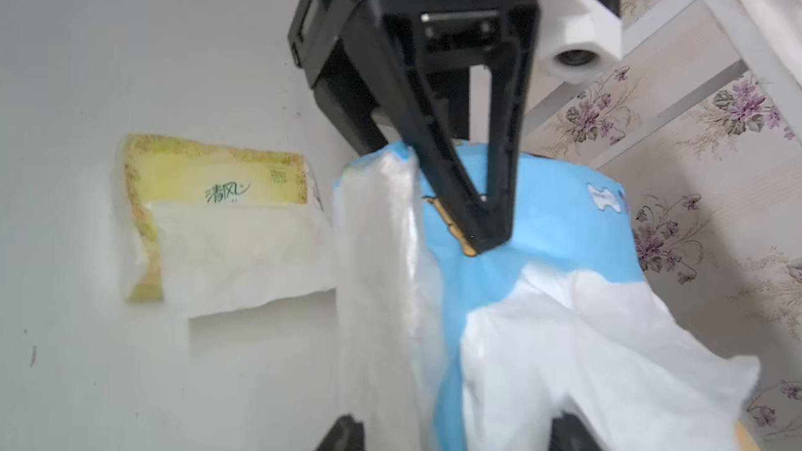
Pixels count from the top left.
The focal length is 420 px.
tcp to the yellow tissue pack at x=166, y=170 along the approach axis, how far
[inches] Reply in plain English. Along the tool axis, the yellow tissue pack at x=166, y=170 sits beyond the tool tip by 7.7 inches.
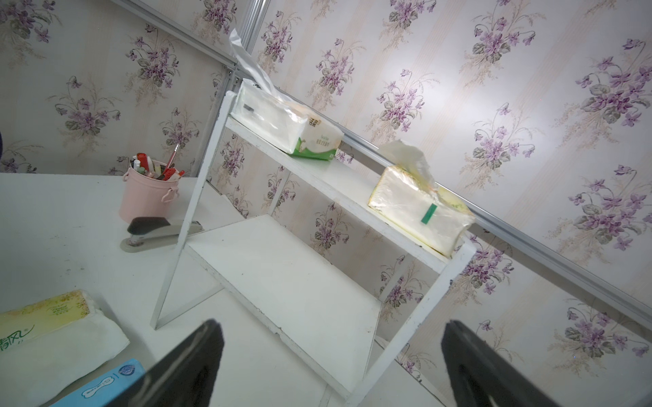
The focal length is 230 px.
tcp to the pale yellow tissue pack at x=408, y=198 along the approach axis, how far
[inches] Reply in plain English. Along the tool axis, the pale yellow tissue pack at x=408, y=198 sits beyond the tool tip by 5.4 inches.
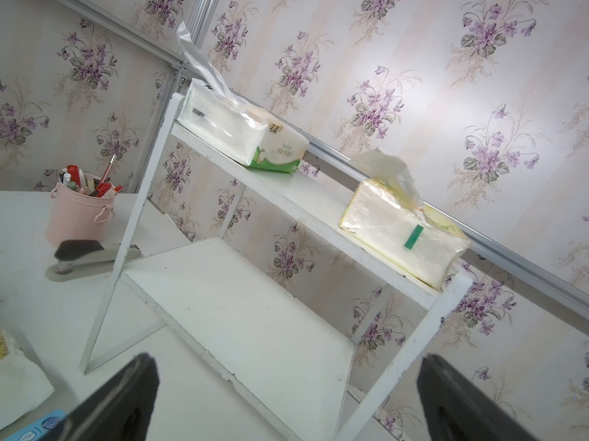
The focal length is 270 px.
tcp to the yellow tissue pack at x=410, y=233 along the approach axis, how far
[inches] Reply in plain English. Along the tool axis, the yellow tissue pack at x=410, y=233 sits beyond the tool tip by 4.8 inches.
